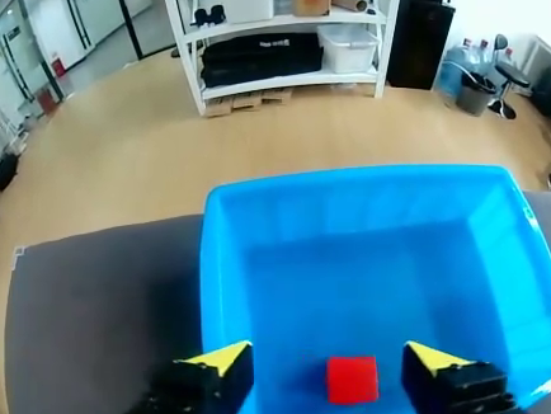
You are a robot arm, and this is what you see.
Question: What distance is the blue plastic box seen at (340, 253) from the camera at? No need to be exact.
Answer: 0.20 m from the camera.

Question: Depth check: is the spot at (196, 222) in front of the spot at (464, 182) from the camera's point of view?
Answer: no

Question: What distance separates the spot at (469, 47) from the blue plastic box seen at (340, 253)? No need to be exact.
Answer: Just about 1.98 m.

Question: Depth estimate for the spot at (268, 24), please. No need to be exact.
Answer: 1.13 m from the camera.

